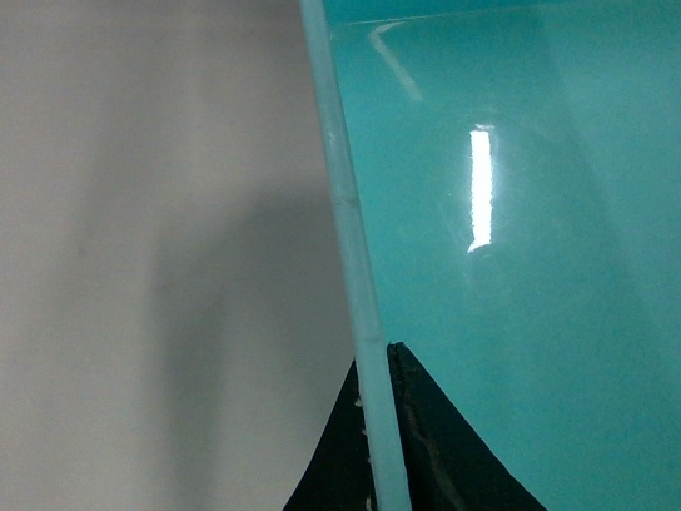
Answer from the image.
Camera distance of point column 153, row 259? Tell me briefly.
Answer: Close to 27.4 centimetres.
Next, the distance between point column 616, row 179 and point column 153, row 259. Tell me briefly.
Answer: Roughly 22.4 centimetres.
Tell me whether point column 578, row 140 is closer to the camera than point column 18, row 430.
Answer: Yes.
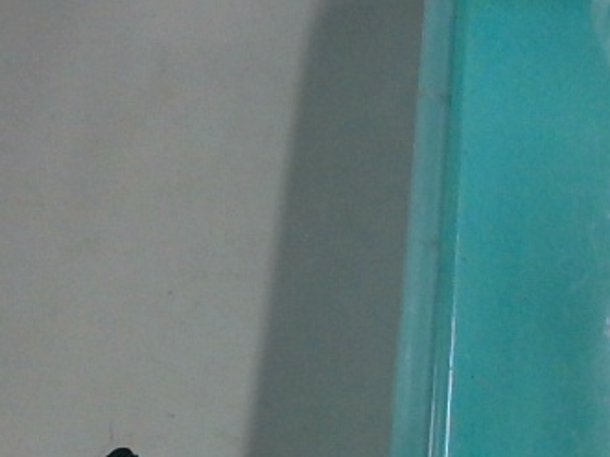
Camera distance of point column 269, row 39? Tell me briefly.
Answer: Close to 22.0 centimetres.
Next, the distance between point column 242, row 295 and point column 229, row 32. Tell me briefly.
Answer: Roughly 8.2 centimetres.
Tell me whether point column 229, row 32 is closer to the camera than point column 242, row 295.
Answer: No.
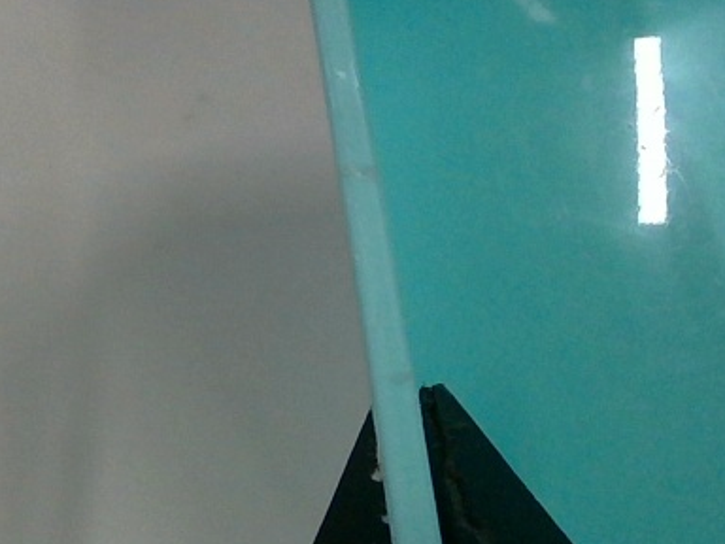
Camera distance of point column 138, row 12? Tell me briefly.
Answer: Close to 30.8 centimetres.
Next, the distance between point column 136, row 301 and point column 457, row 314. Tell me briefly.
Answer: Roughly 13.0 centimetres.
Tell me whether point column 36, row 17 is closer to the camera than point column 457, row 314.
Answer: No.
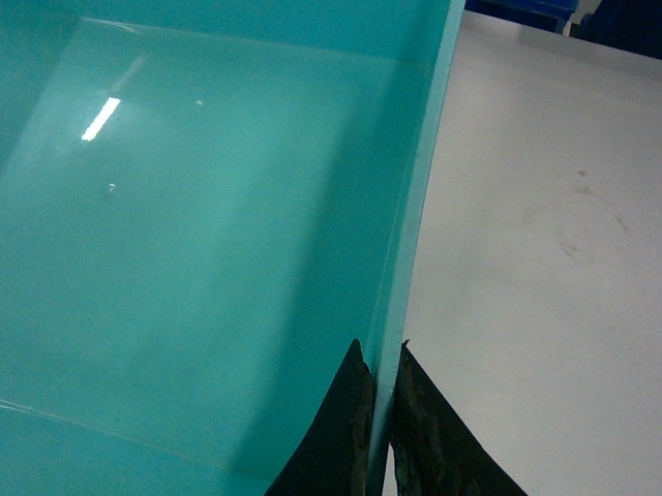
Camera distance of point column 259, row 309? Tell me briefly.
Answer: Close to 19.1 centimetres.
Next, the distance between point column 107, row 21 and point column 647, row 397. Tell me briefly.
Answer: Roughly 41.7 centimetres.
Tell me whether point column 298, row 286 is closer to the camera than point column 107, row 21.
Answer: Yes.
